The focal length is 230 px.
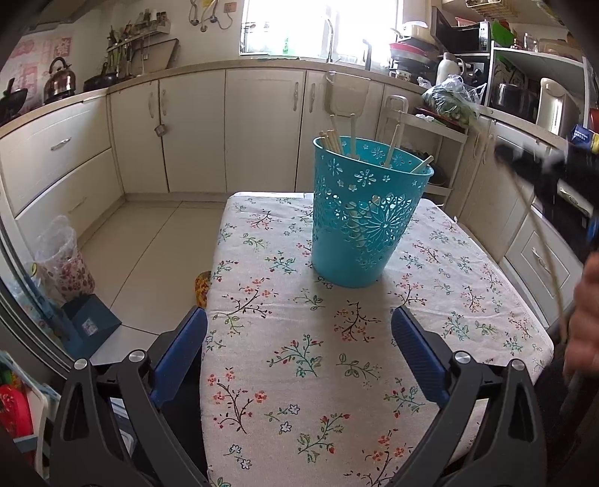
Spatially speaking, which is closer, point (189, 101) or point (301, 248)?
point (301, 248)

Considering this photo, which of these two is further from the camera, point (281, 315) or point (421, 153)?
point (421, 153)

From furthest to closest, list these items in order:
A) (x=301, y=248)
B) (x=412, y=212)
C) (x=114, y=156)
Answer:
(x=114, y=156) → (x=301, y=248) → (x=412, y=212)

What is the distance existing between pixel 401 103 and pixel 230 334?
3.142ft

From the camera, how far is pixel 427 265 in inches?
12.99

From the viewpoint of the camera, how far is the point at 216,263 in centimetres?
29.2

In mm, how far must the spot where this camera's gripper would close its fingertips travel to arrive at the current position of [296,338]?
107

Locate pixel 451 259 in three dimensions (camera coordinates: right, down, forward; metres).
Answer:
(0.275, 0.028, 0.347)

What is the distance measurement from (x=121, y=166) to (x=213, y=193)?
652 millimetres

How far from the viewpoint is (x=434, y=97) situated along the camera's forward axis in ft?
2.303

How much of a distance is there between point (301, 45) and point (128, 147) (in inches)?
49.94

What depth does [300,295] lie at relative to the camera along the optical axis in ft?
0.874

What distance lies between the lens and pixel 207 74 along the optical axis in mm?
805

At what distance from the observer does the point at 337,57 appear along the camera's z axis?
1184mm

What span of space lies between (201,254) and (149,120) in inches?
31.24

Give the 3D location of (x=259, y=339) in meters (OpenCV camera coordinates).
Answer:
(-0.038, 0.095, 0.212)

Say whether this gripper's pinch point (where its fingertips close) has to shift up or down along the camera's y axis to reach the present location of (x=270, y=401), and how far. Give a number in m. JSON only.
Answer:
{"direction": "down", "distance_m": 0.099}

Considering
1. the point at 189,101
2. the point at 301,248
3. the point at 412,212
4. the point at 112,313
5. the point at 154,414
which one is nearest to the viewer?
the point at 154,414

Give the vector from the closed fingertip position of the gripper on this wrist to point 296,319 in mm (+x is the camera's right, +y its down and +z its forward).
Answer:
(-2, 47, 107)

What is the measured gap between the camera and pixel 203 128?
3.200ft

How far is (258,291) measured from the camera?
0.263 meters

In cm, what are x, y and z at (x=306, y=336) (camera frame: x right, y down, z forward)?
(0.9, 9.5, 22.2)

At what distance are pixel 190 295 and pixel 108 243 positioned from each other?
640mm

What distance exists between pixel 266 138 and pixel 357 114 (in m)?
0.442

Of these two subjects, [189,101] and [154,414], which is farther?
[189,101]

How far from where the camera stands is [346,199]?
0.698ft

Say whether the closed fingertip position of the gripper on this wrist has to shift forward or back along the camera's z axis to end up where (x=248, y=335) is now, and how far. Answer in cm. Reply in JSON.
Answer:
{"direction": "forward", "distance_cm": 8.3}
